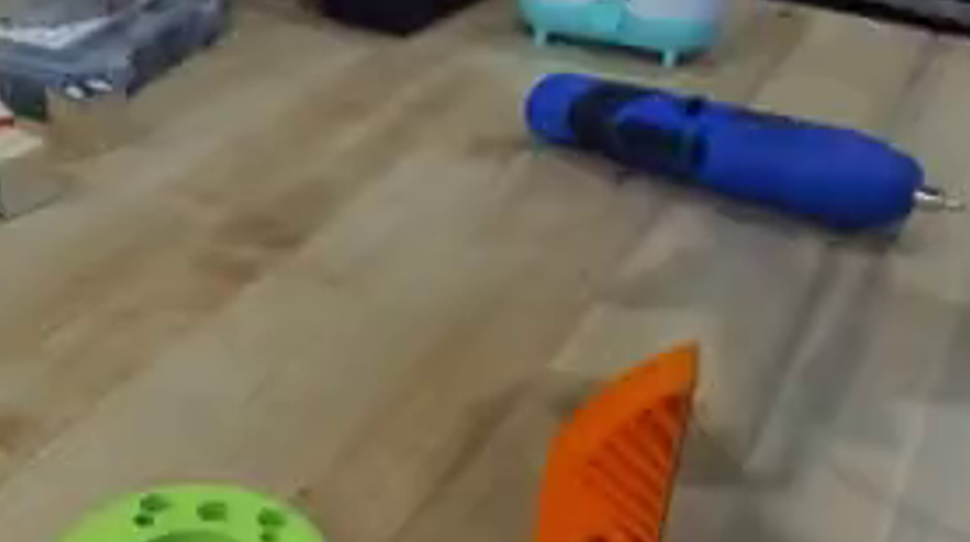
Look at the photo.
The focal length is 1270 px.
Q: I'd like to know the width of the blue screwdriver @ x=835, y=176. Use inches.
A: 1.7 in
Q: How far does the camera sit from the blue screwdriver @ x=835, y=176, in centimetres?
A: 61.4 cm
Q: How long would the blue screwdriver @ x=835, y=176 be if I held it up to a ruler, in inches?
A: 9.2 in
